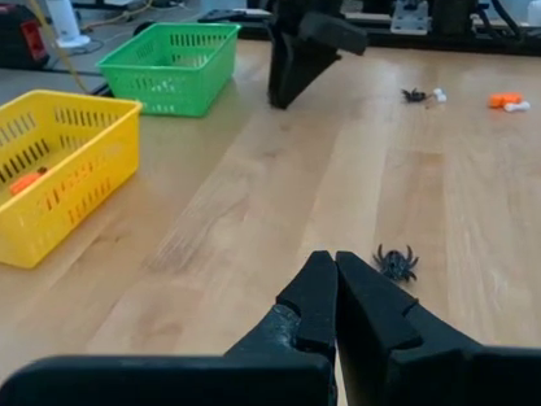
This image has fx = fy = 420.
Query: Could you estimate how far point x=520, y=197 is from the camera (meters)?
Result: Roughly 0.30 m.
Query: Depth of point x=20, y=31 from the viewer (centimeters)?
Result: Roughly 281 cm.
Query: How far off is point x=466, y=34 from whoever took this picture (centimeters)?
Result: Roughly 55 cm.
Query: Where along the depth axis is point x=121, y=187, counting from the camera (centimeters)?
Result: Roughly 34 cm.
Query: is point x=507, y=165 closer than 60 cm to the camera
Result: Yep.
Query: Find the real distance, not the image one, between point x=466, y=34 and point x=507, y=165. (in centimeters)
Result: Roughly 30 cm.
